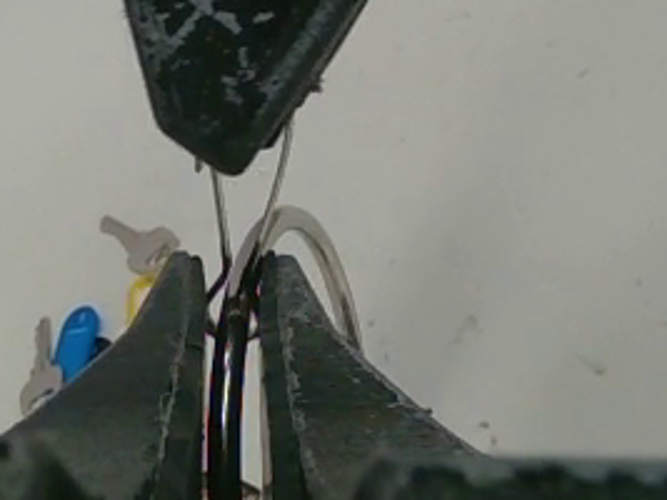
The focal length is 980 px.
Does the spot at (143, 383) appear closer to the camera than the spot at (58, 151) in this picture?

yes

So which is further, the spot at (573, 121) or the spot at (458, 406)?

The spot at (573, 121) is the more distant one.

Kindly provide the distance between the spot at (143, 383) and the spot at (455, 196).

About 12.8 inches apart.

